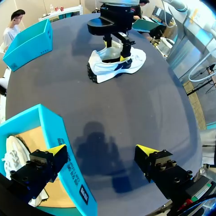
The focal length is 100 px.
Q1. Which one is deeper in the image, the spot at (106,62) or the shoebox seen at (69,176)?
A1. The more distant is the spot at (106,62).

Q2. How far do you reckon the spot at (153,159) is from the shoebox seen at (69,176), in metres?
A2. The distance is about 0.197 metres.

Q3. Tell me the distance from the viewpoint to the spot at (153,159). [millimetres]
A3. Close to 68 millimetres.

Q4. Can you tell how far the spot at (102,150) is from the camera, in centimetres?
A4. Roughly 29.1 centimetres.

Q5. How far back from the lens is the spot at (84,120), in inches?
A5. 12.4 inches, roughly.

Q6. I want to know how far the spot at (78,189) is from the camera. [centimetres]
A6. 17.1 centimetres from the camera.

